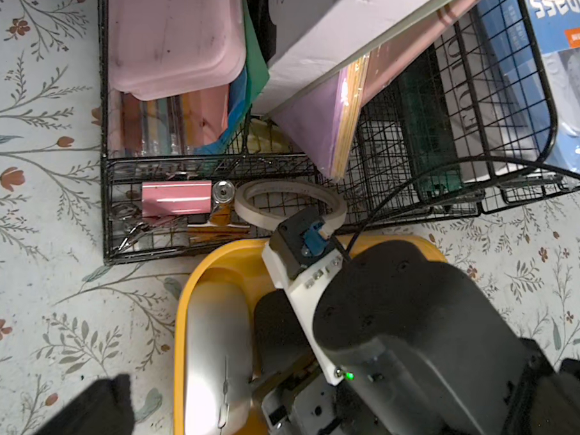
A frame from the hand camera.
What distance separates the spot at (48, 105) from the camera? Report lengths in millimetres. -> 340 mm
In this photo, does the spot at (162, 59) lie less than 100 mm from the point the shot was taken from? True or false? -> False
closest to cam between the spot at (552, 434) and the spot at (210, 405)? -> The spot at (552, 434)
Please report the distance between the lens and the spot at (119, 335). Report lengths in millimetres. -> 341 mm
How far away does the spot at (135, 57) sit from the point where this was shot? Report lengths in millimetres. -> 261 mm
